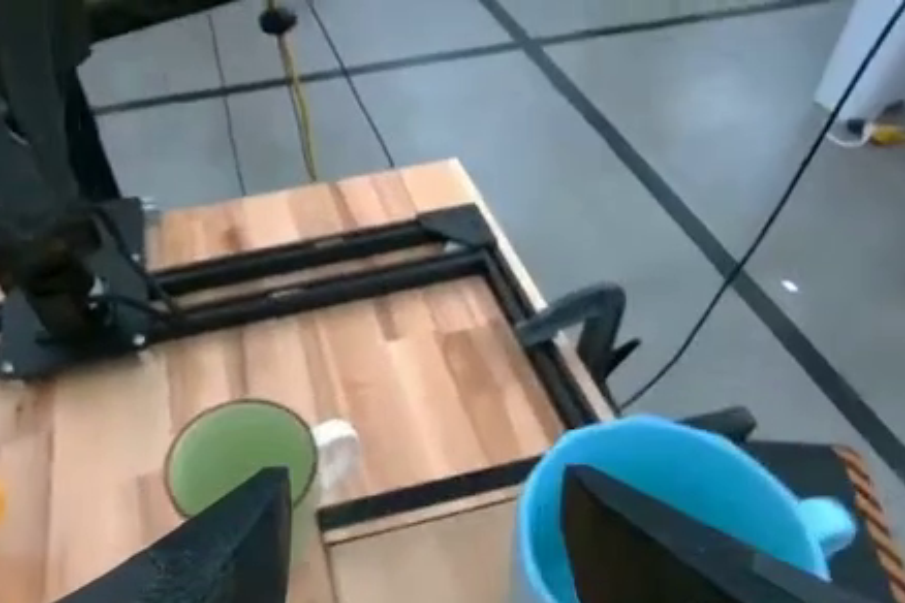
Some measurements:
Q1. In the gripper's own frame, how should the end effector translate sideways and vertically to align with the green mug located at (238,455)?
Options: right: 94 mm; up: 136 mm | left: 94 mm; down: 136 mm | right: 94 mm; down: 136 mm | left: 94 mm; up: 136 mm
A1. left: 94 mm; down: 136 mm

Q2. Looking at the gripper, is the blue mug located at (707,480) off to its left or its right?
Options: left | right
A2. right

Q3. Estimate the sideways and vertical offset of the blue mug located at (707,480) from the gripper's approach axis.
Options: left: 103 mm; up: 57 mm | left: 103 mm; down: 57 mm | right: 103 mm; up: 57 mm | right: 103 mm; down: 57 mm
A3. right: 103 mm; down: 57 mm

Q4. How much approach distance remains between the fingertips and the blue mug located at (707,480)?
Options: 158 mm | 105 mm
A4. 105 mm

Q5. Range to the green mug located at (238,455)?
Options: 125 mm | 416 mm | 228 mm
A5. 416 mm

